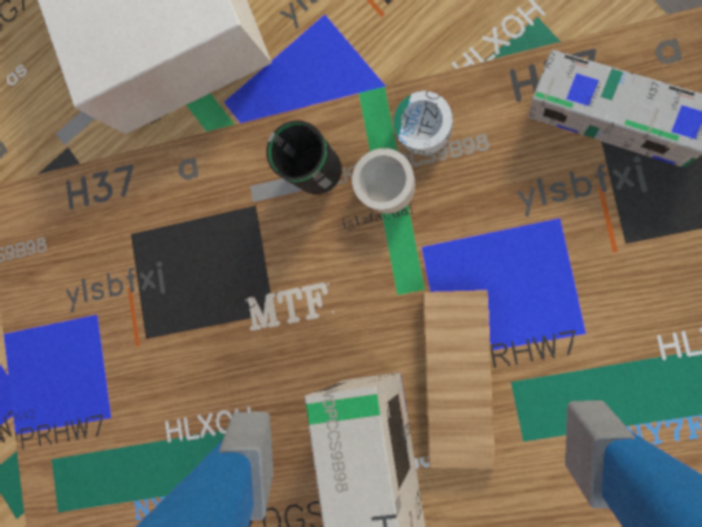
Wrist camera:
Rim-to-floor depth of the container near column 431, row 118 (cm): 1.1
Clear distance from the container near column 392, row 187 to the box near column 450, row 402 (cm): 4.7
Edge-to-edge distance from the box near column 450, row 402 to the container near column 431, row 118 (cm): 7.7
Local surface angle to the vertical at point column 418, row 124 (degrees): 90
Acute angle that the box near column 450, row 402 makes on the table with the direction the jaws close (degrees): 89
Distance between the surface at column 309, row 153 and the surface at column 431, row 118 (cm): 7.2
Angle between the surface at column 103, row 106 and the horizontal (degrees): 90
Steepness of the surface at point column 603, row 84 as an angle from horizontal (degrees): 0
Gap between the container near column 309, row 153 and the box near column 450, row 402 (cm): 7.9
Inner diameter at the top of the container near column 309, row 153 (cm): 2.8
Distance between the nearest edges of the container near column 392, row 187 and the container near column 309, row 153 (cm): 1.1
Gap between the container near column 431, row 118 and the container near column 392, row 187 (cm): 0.7
